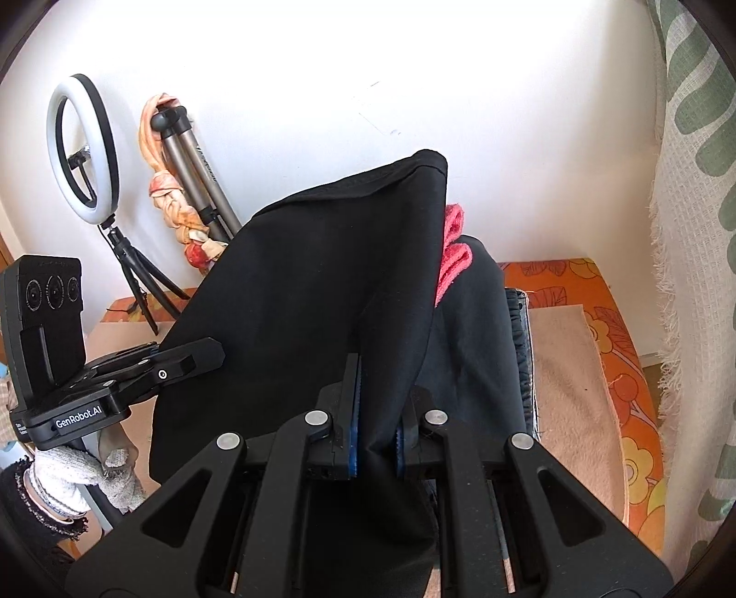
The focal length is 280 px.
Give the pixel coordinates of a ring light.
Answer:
[85,147]

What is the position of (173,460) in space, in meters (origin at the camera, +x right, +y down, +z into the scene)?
(-0.116, 0.101, 0.117)

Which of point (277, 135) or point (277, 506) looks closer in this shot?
point (277, 506)

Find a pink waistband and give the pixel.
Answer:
(453, 257)

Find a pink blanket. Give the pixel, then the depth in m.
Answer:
(571, 382), 0.215 m

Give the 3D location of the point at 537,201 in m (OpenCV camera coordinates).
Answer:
(0.187, -0.100, 0.264)

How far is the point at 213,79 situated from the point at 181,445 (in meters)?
0.34

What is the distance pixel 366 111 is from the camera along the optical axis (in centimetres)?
23.5

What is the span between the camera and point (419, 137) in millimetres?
246

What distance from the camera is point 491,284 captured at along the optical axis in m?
0.18

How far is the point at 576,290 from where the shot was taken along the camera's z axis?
0.29 metres

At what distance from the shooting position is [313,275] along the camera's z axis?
0.16 m

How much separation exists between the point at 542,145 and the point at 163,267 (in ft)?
2.09

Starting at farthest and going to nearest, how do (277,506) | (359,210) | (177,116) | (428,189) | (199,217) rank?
(199,217) > (177,116) > (359,210) > (428,189) > (277,506)

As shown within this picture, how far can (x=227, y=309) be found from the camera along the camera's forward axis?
16.8cm

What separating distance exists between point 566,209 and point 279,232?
30.2 centimetres

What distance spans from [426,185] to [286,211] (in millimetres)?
101

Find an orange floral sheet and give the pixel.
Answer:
(617, 322)

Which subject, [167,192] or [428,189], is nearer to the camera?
[428,189]

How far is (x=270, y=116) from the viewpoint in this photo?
0.25 metres

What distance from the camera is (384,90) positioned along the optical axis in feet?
0.71
